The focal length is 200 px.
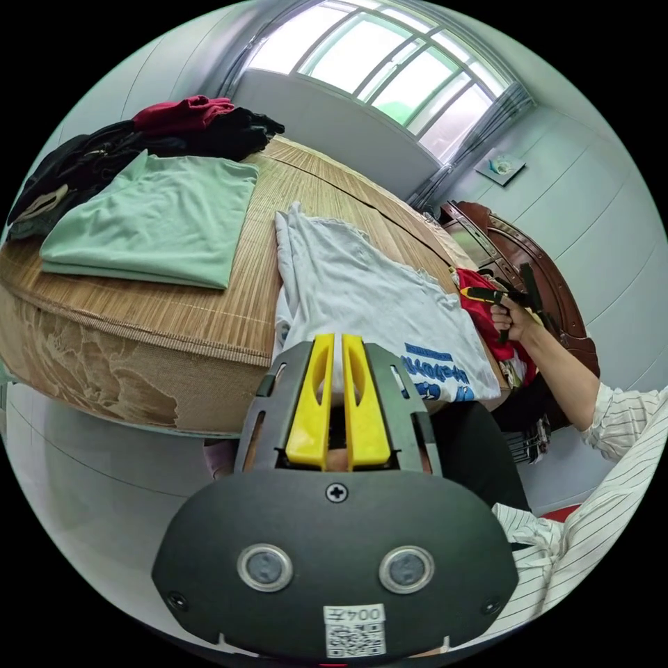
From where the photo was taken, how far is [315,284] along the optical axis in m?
0.291

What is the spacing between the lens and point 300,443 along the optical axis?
0.211 feet

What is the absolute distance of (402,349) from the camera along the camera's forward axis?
1.104 ft

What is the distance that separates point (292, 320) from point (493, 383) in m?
0.614

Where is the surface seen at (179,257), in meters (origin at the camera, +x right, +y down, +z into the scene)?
(-0.199, -0.106, 0.191)

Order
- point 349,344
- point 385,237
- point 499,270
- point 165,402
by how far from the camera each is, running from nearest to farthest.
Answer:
1. point 349,344
2. point 165,402
3. point 385,237
4. point 499,270

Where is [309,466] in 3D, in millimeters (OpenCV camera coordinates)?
(-9, 44, 61)

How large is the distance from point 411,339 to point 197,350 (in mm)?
353

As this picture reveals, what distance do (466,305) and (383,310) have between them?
2.035 feet

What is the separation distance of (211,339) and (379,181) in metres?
2.874

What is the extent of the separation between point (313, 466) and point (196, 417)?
0.245m

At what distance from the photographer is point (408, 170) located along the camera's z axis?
6.366 feet

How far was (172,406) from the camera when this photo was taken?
0.189 m

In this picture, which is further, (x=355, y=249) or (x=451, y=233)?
(x=451, y=233)

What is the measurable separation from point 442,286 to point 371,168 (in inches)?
88.62

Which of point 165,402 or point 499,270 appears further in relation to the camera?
point 499,270

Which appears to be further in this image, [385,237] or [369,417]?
[385,237]

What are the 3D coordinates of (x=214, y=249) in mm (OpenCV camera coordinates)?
(-170, -128, 229)

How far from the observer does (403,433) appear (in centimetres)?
6.8

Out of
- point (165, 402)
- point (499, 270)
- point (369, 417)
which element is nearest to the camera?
point (369, 417)

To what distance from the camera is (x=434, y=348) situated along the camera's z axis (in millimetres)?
403

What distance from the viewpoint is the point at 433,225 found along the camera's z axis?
5.864 ft

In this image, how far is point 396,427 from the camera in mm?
70
